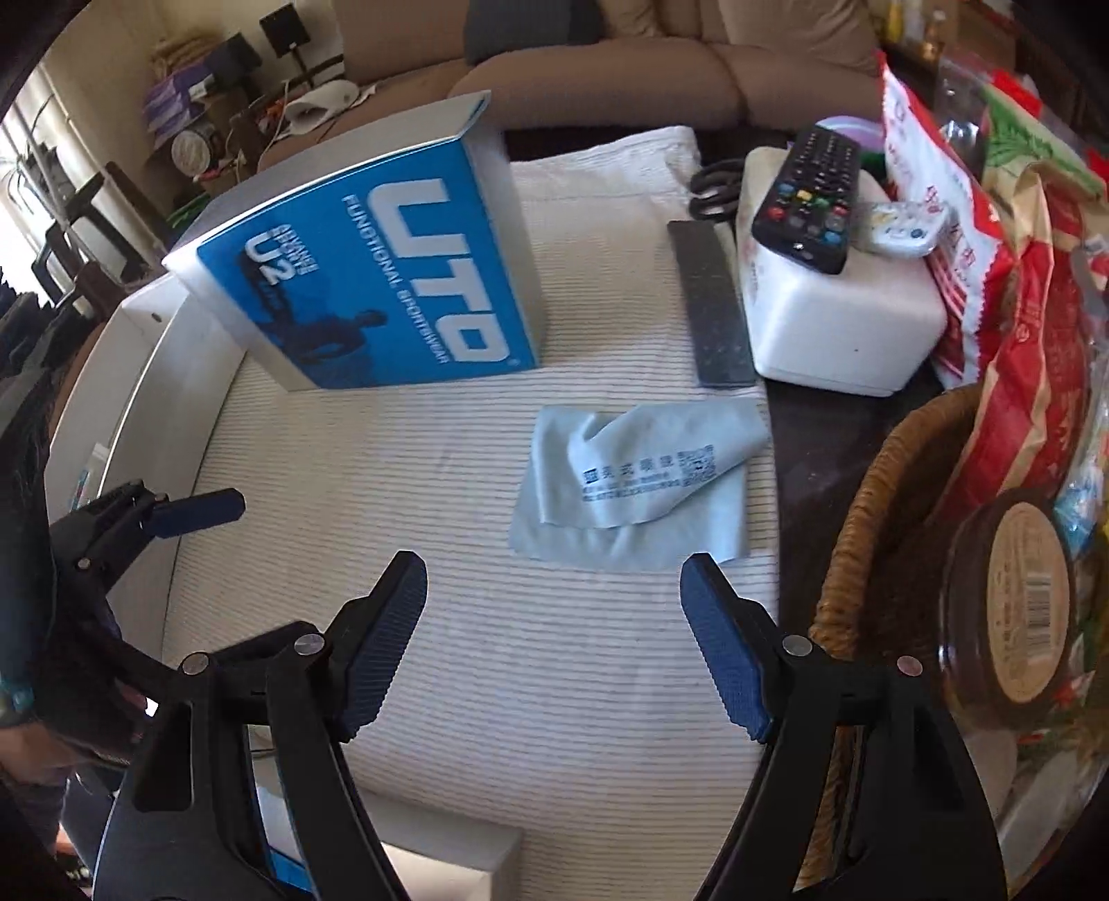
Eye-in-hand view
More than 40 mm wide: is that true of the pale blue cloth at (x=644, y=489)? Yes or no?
Yes.
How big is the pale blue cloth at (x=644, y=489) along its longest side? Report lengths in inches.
5.4 in.
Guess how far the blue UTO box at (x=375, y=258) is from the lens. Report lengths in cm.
21.2 cm.
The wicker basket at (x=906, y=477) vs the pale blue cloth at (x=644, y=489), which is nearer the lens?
The wicker basket.
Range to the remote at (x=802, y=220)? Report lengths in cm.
17.7 cm.
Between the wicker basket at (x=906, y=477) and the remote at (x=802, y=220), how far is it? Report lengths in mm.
144 mm.
